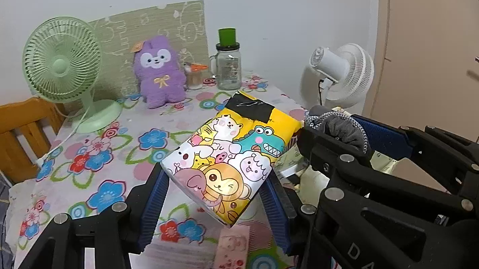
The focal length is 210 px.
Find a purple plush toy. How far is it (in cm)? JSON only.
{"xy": [159, 74], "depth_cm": 56.6}
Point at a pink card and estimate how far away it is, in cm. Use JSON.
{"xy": [233, 256], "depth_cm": 21.7}
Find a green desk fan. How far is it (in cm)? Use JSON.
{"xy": [65, 68], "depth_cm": 37.3}
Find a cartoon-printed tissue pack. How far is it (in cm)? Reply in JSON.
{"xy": [227, 158], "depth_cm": 10.5}
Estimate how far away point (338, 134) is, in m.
0.109
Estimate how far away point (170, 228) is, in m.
0.268
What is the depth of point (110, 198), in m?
0.317
